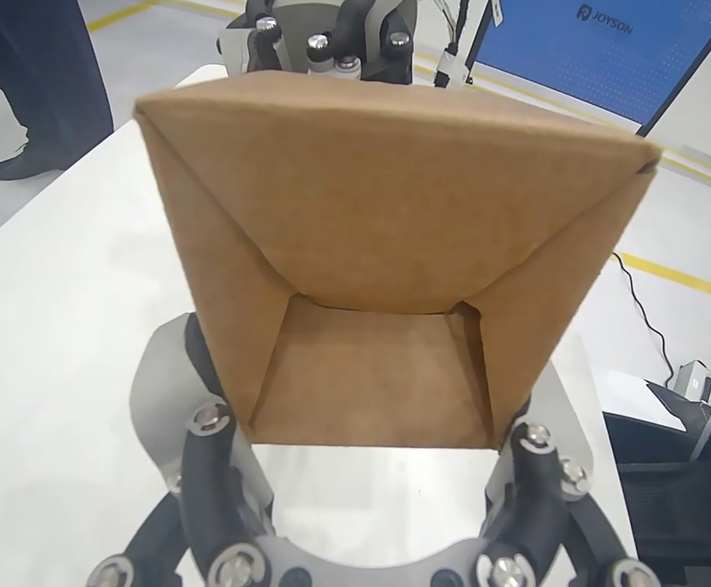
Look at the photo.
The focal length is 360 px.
Prompt: The spot at (210, 512) is how far from the carton located at (396, 219)?
(A) 13 centimeters (B) 7 centimeters
Response: B

Prompt: Less than 14 centimeters between the lens and the carton located at (396, 219)?
(A) Yes (B) No
Response: A

Prompt: I want to know how far the spot at (470, 424) is from the camera.
(A) 21 centimeters (B) 10 centimeters (C) 43 centimeters
Response: B

Prompt: Between the spot at (544, 258) and the spot at (60, 529), which is further from where the shot was taken?
(A) the spot at (60, 529) (B) the spot at (544, 258)
Response: A

Prompt: In terms of distance to the camera, which is greater: the spot at (415, 199) or the spot at (358, 66)?
(A) the spot at (358, 66) (B) the spot at (415, 199)
Response: A

Prompt: Can you see whether the spot at (599, 494) or the spot at (210, 512) is farther from the camera?
(A) the spot at (210, 512) (B) the spot at (599, 494)
Response: B

